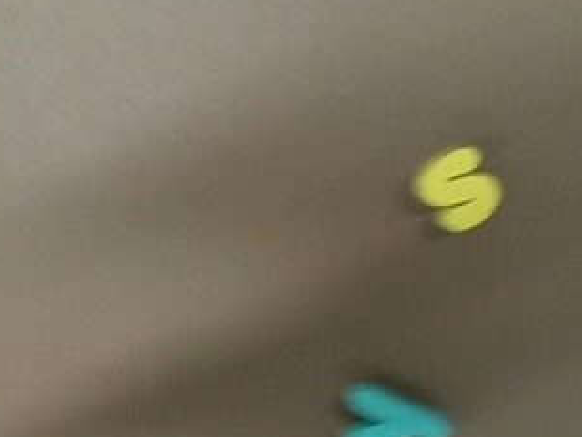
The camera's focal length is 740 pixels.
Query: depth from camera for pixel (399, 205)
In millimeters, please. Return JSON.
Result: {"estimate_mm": 241}
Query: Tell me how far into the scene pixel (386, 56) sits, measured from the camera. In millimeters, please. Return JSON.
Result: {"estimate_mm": 232}
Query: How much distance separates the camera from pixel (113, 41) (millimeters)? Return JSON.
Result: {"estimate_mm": 222}
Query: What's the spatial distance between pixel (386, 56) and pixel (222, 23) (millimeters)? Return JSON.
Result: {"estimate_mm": 50}
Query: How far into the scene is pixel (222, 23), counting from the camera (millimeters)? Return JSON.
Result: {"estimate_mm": 225}
